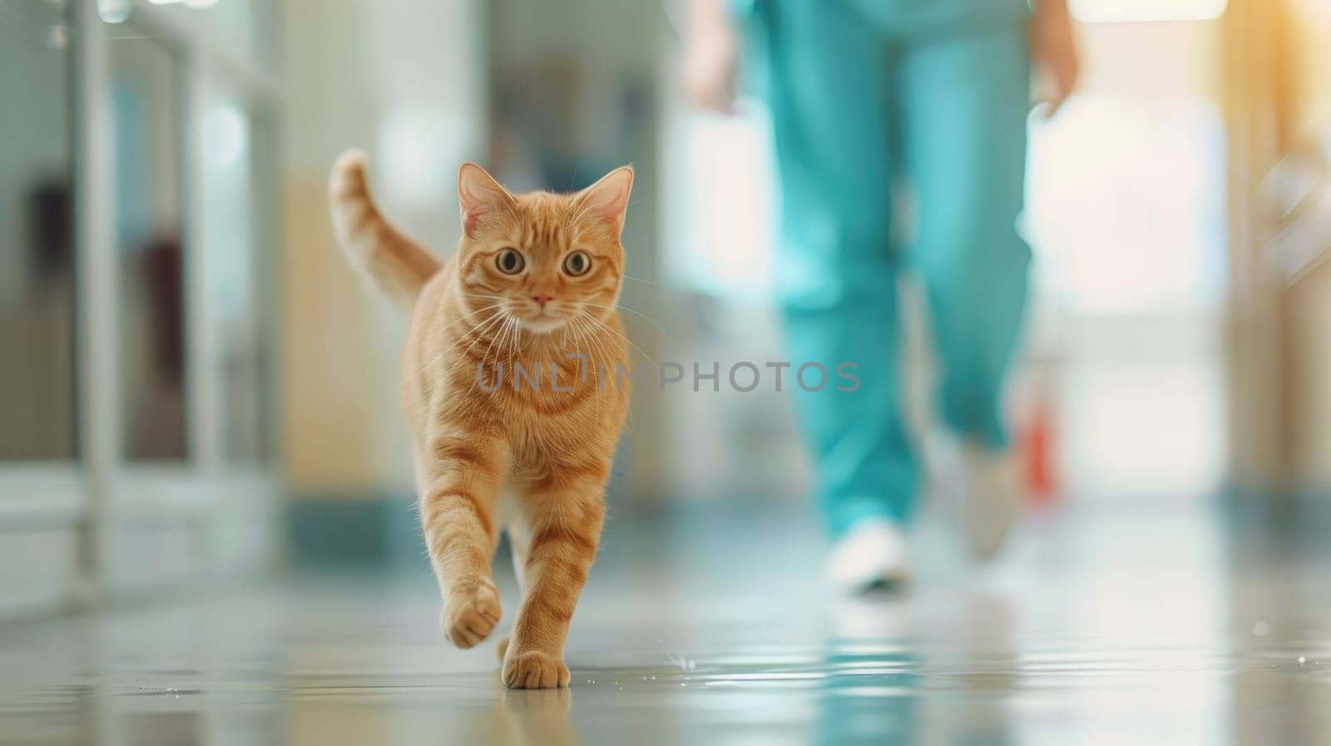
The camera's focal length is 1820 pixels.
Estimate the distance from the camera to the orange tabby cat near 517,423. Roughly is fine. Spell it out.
One thousand one hundred fifty-six millimetres
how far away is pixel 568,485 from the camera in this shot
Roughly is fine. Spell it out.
One thousand one hundred seventy-nine millimetres
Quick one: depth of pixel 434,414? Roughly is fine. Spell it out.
One thousand one hundred sixty-eight millimetres
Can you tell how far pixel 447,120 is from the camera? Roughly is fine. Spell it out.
One thousand five hundred sixty millimetres
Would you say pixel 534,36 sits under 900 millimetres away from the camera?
No
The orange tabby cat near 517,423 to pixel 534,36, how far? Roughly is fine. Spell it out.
Six hundred twenty-three millimetres
